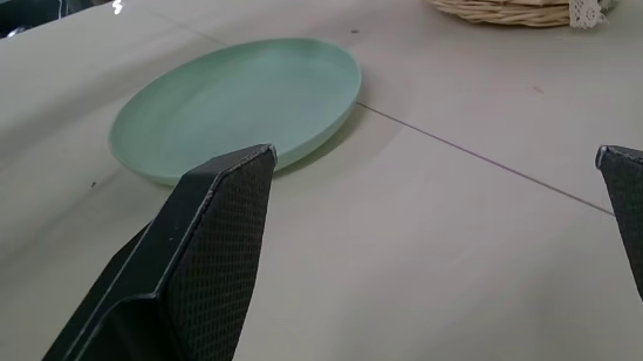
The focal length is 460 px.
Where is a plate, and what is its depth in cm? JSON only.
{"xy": [282, 93], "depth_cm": 38.3}
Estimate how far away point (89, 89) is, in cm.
45.5
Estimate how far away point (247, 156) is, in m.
0.087
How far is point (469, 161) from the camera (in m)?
0.288
